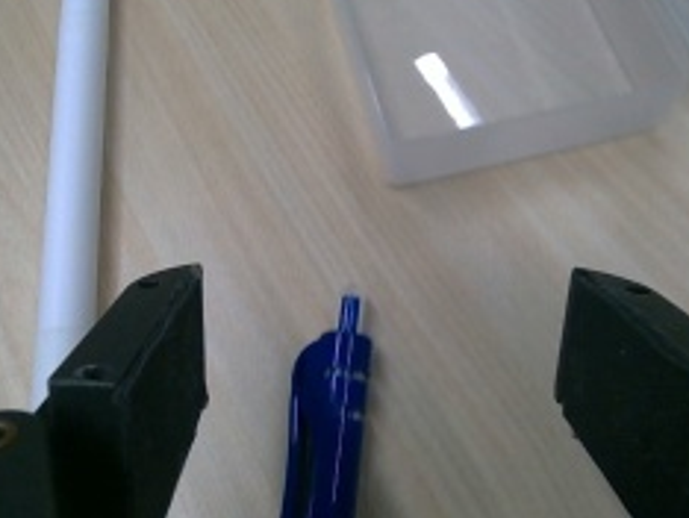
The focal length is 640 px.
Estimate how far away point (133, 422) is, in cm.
6.8
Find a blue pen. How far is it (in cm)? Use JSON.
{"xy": [331, 366], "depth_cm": 13.3}
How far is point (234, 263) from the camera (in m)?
0.153
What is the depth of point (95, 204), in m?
0.154
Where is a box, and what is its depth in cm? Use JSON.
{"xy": [534, 19], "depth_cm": 17.5}
